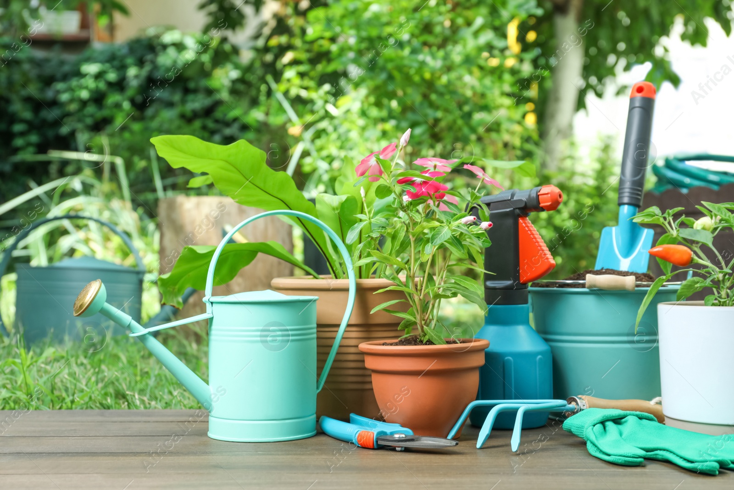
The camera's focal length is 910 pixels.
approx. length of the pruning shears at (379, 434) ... 0.17 m.
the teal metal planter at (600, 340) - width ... 0.20 m.
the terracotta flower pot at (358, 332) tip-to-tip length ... 0.19 m.
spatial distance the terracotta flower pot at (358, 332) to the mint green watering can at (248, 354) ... 0.16 m.
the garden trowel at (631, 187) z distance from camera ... 1.36 m.
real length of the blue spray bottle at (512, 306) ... 0.32 m.
